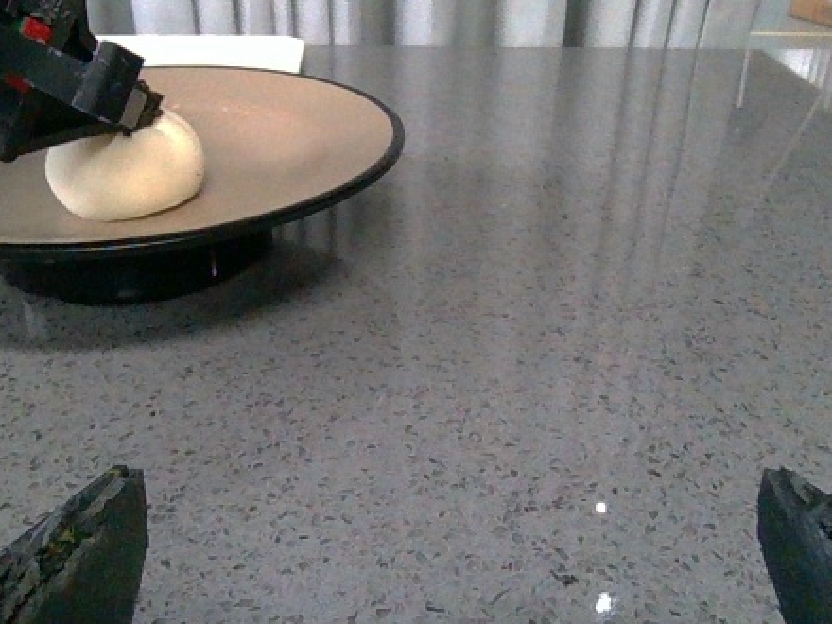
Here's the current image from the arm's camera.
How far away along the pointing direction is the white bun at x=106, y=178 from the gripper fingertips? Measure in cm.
approx. 19.2 centimetres
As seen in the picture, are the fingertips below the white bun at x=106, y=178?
yes
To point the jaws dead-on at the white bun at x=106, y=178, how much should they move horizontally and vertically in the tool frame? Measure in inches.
left: 4.3 inches / down: 1.0 inches
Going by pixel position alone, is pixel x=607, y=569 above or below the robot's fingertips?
below
